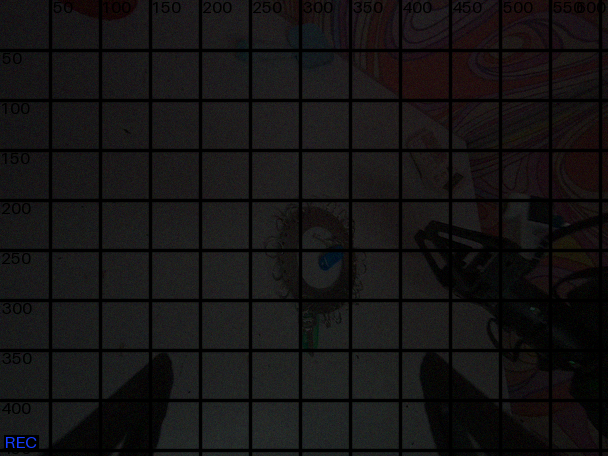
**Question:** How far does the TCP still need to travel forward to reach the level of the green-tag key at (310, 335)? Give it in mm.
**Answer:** ~176 millimetres

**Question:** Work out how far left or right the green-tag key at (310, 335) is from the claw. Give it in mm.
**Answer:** right 21 millimetres

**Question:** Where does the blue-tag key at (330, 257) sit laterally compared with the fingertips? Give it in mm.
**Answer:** right 54 millimetres

